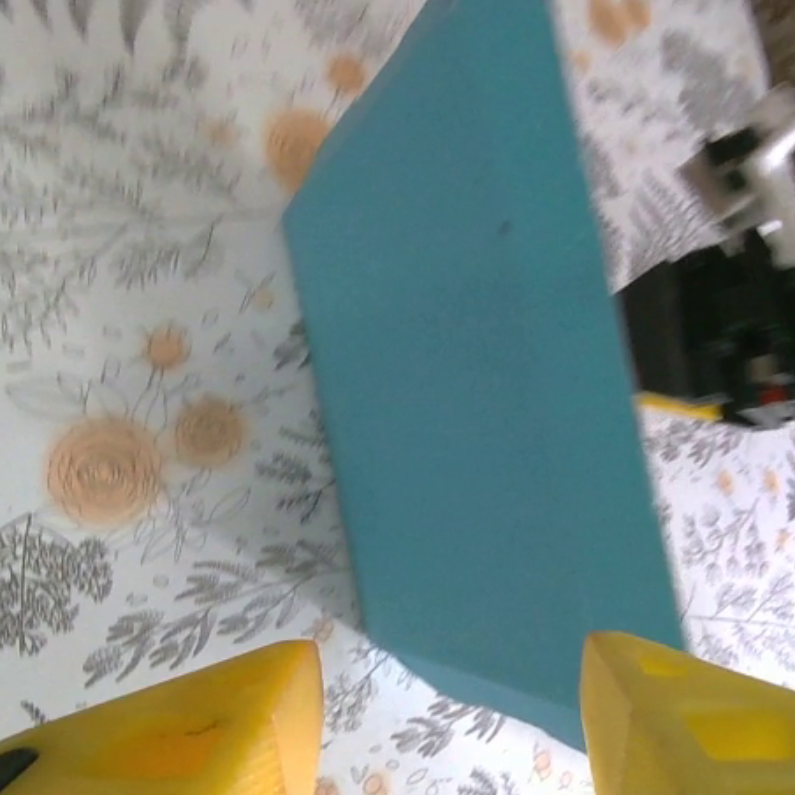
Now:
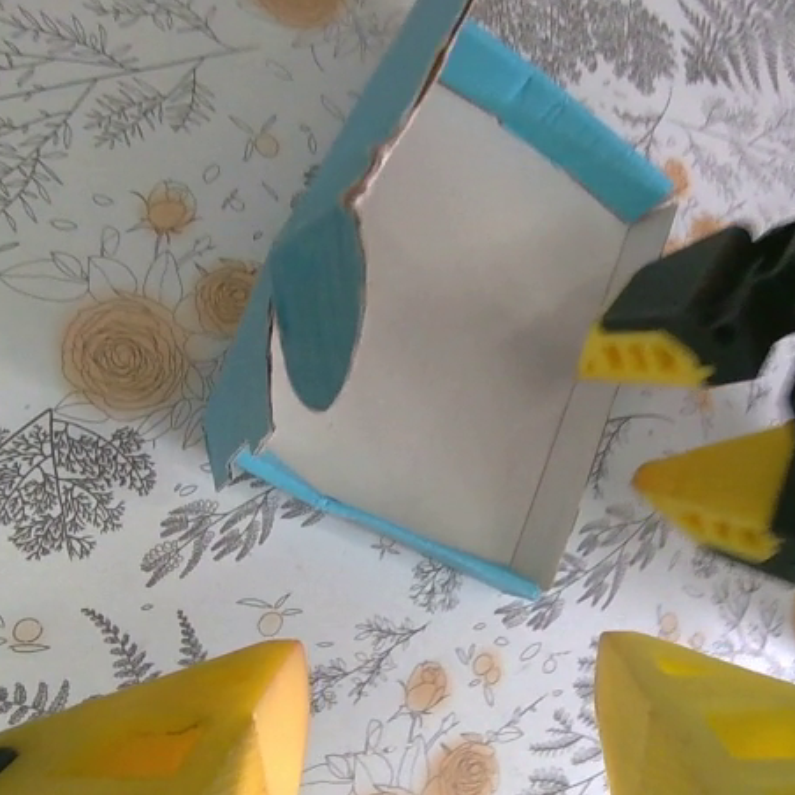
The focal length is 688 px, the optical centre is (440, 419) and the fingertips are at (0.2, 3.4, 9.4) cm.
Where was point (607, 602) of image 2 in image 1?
[493, 735]
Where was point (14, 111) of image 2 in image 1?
[51, 247]
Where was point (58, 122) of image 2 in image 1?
[86, 260]
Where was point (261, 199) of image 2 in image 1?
[248, 346]
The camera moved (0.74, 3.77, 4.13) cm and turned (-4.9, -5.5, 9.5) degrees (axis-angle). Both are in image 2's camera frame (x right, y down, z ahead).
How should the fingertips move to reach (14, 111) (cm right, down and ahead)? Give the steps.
Same point in image 1: (51, 247)
Lens distortion: small
With the camera's turn undone = (51, 247) rotated by (4.9, 5.5, -9.5) degrees = (100, 254)
Disparity in y = 254 - 111 = 143 px
Pixels from centre = 254 - 419 = -165 px
Depth = (focal length × move down - pixels from centre × move ahead) / disparity = (688 × 3.77 - (-165) × 4.13) / 143 = (2593.76 - (-681.45)) / 143 = 3275.21 / 143 = 22.9 cm
Right of the camera ≈ -14.4 cm
Down from the camera ≈ -10.4 cm
From the fingertips = (right, down, depth) - fingertips = (-14.4, -10.4, 22.9) - (0.2, 3.4, 9.4) = (-14.6, -13.8, 13.5) cm
Between the fingers? no
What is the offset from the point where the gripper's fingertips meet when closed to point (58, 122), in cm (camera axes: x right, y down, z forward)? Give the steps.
Same point in image 1: (86, 260)
Lens distortion: small
With the camera's turn undone = (86, 260) rotated by (4.9, 5.5, -9.5) degrees = (134, 260)
Disparity in y = 260 - 122 = 138 px
Pixels from centre = 260 - 419 = -159 px
Depth = (focal length × move down - pixels from centre × move ahead) / disparity = (688 × 3.77 - (-159) × 4.13) / 138 = (2593.76 - (-656.67)) / 138 = 3250.43 / 138 = 23.6 cm
Right of the camera ≈ -13.3 cm
Down from the camera ≈ -10.3 cm
From the fingertips = (right, down, depth) - fingertips = (-13.3, -10.3, 23.6) - (0.2, 3.4, 9.4) = (-13.5, -13.7, 14.2) cm
Between the fingers? no
